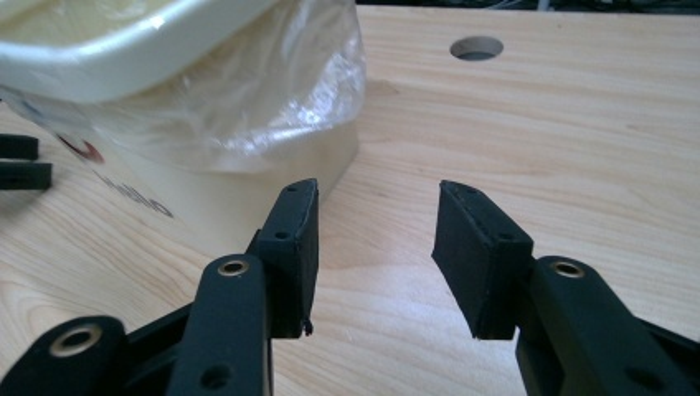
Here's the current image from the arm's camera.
I'm checking: the bin at (141,56) further than 24 centimeters from the camera? (Y/N)
N
Which is the more faraway one, point (185,172) or point (661,108)?
point (661,108)
camera distance: point (529,129) less than point (60,18)? (Y/N)
N
